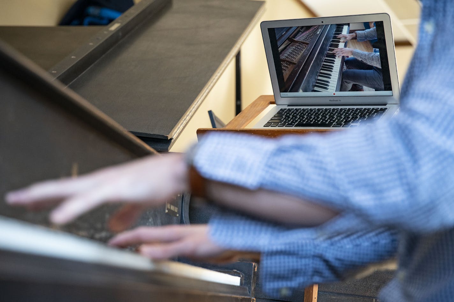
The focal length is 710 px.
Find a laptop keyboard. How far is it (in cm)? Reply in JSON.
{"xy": [326, 117], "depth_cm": 162.5}
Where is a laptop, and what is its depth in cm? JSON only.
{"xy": [330, 72], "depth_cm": 175.3}
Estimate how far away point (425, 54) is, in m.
0.945
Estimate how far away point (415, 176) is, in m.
0.889
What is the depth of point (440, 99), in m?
0.902
